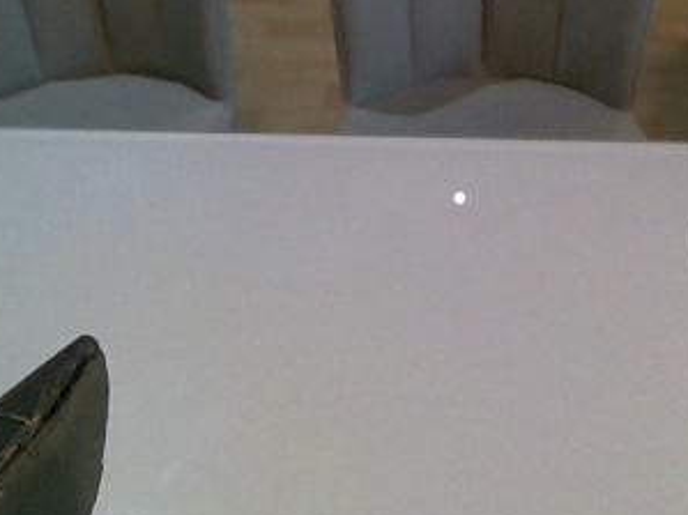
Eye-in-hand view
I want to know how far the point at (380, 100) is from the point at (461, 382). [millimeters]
Close to 907 mm.
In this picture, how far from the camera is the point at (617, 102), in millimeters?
1316 mm or so.
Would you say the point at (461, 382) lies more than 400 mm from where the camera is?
Yes.
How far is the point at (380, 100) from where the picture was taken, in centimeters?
It's about 141.8 cm away.
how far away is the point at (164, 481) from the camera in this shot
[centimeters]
Roughly 52.0 cm.
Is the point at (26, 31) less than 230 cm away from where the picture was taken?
Yes.
